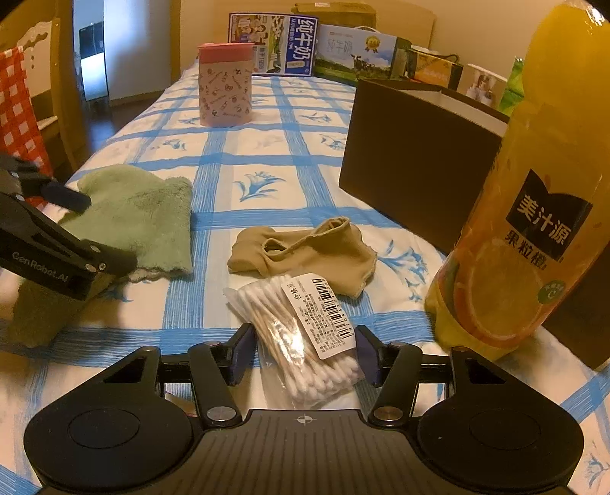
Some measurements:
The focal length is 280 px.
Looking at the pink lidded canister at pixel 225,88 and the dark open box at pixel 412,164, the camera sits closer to the dark open box.
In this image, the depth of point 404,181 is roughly 0.230 m.
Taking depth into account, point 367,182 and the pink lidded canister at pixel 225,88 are 0.267 m apart.
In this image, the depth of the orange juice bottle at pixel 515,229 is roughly 0.110 m.
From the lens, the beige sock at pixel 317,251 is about 0.193 m away.
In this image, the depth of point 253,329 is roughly 0.133 m.
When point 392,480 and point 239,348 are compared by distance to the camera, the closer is point 392,480.
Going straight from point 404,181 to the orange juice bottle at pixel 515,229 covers 0.133 m.
